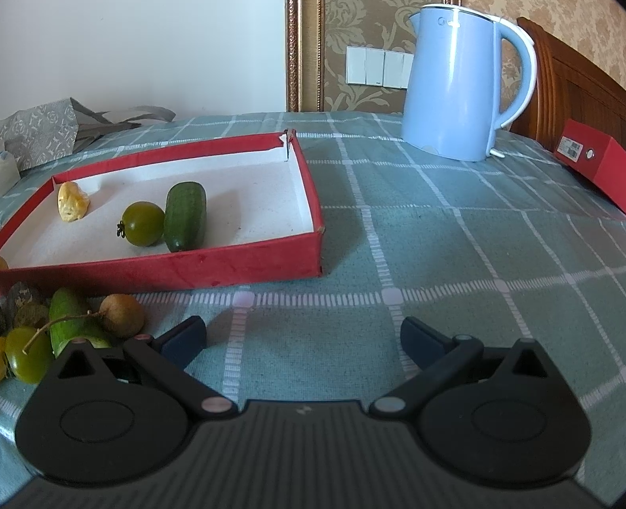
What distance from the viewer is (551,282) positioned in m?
0.18

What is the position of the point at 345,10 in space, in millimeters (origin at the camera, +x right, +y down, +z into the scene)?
(75, -525, 476)

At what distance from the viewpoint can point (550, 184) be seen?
0.34 metres

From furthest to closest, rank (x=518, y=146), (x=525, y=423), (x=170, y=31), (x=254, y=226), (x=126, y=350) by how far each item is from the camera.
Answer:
(x=170, y=31) → (x=518, y=146) → (x=254, y=226) → (x=126, y=350) → (x=525, y=423)

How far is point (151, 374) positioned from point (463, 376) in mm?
84

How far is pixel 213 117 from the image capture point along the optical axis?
1.727ft

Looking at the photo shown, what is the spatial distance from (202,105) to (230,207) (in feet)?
1.93

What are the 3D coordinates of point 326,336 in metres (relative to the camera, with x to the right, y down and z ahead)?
(0.007, 0.044, 0.156)

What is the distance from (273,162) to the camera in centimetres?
31.5

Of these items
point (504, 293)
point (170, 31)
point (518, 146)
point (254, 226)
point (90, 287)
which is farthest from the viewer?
point (170, 31)

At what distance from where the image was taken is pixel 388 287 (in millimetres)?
184

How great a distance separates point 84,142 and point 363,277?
0.59 m

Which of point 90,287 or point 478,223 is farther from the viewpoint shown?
point 478,223

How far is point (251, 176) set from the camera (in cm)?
29.1

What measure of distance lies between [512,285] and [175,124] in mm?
599

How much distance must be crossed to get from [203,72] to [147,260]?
68.0cm

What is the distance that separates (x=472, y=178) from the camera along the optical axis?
1.077 feet

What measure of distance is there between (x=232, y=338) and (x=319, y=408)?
10.6 cm

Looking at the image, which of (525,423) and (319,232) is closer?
(525,423)

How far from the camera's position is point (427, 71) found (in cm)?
34.6

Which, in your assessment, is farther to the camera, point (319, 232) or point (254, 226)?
point (254, 226)

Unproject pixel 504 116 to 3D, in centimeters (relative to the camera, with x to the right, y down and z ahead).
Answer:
(28.6, -20.1, 33.5)

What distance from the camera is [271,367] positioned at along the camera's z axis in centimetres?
13.9
